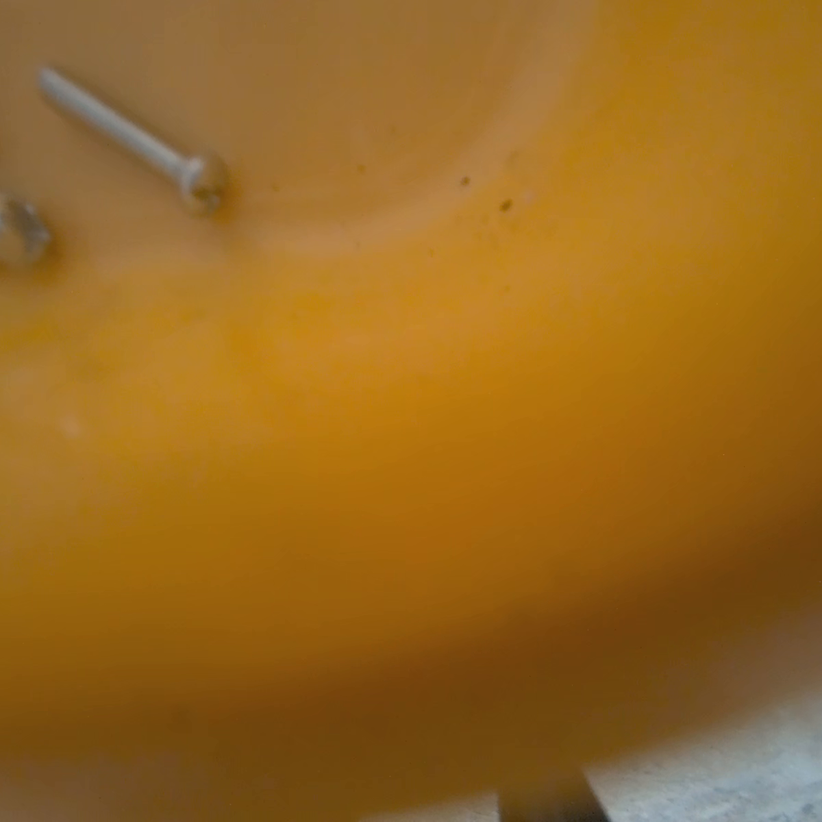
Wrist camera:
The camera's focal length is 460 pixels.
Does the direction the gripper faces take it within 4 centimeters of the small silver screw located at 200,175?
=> Nope.
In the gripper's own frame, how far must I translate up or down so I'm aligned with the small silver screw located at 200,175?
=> 8.9 centimeters up.
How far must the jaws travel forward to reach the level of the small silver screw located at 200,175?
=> About 1.2 centimeters.
